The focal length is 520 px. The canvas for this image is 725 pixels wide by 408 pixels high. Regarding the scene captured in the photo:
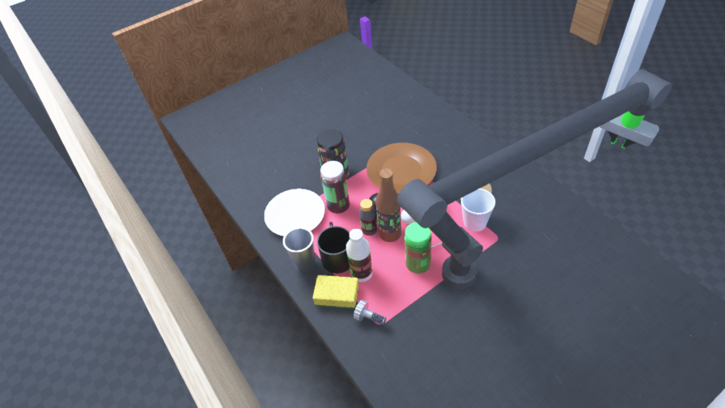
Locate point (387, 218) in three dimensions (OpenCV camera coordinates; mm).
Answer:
(63, 37, 1284)

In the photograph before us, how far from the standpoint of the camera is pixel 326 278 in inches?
49.53

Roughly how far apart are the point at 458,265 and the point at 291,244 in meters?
0.410

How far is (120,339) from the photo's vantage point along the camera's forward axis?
2301mm

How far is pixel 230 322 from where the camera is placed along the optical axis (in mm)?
2311

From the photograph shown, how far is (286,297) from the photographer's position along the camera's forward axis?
2369 mm

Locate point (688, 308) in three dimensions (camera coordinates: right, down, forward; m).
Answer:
(0.735, 0.235, 1.176)

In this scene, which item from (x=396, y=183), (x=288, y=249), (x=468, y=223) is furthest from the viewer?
(x=396, y=183)

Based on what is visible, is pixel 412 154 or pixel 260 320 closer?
pixel 412 154

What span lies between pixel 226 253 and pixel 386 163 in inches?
45.19

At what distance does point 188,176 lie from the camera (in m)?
1.988

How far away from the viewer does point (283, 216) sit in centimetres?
143.9

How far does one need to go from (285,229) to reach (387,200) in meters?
0.322

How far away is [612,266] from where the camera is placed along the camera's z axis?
4.132 ft

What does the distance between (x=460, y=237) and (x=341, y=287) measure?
32.2cm

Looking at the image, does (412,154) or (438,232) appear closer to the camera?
(438,232)

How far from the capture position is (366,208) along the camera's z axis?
130.0 cm
